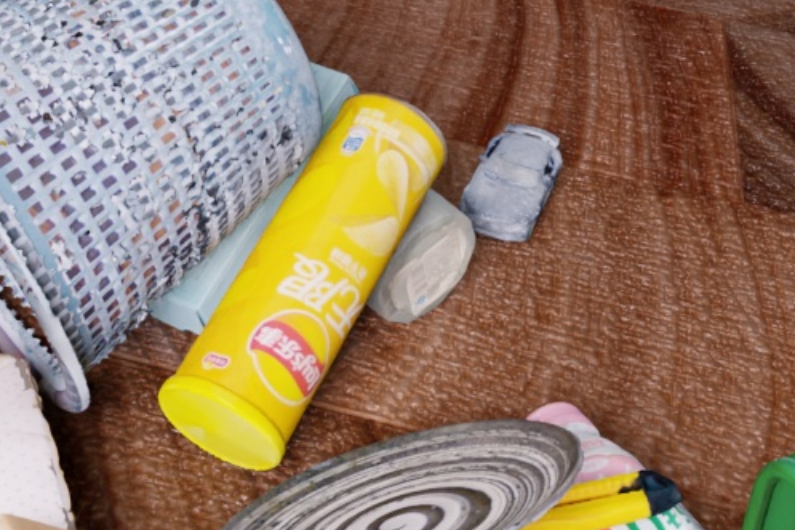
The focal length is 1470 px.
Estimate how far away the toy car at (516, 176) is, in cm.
101.8
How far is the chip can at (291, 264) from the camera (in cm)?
79.5
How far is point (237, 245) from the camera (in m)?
0.844
